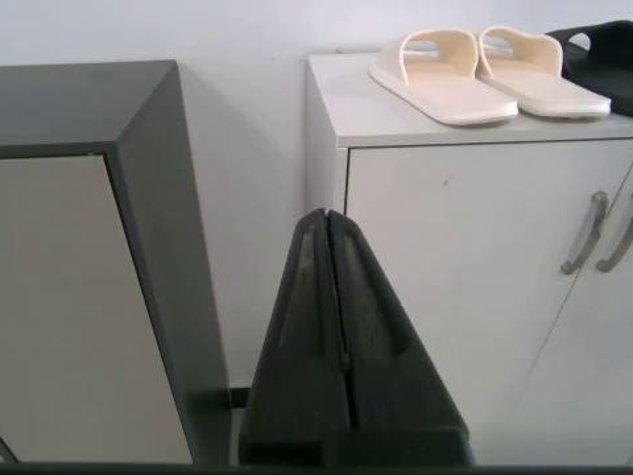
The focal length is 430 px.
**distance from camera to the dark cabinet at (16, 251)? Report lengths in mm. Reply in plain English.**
I'd estimate 358 mm.

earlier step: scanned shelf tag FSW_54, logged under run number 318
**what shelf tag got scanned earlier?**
it was FSW_54

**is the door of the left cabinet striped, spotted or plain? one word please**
plain

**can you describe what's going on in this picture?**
the gripper's dark fingers are closed and pointing toward a gap between two cabinets against a white wall. the cabinet on the left is grey with a bare top, and the one on the right is white with a pair of cream slippers and something black on top.

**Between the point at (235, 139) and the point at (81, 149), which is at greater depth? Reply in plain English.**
Probably the point at (235, 139).

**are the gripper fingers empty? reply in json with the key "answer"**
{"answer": "yes"}

